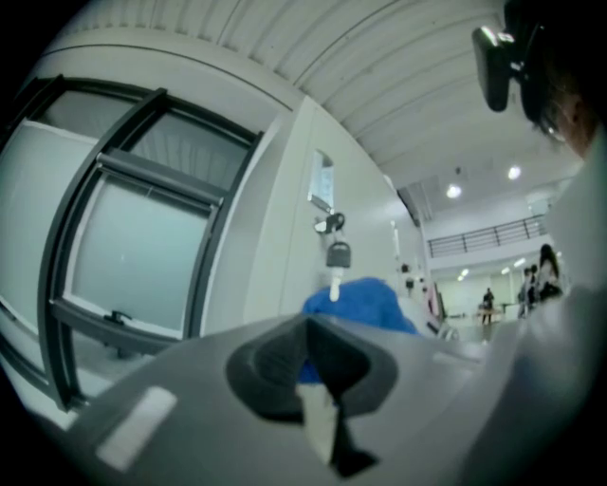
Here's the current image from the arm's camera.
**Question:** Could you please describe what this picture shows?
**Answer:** A wide-angle view from a gripper shows a pale panel with a lock and a hanging key-like item, a blue object below it, dark-framed windows on the left, and people in the background of a large indoor space.

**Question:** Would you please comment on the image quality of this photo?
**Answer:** Slightly blurry, with fisheye distortion and dark corners.

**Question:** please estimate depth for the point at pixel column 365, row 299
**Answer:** 10.2 centimetres

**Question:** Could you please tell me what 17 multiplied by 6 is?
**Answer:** 17 multiplied by 6 is 102.

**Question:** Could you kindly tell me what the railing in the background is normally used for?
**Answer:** A railing is normally used to keep people from falling off a raised edge.

